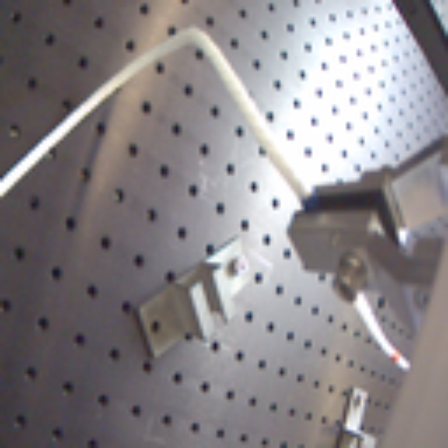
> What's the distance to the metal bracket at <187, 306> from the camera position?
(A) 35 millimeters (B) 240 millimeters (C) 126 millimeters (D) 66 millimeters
(B) 240 millimeters
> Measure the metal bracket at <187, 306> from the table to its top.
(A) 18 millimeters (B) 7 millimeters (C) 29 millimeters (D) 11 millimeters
(C) 29 millimeters
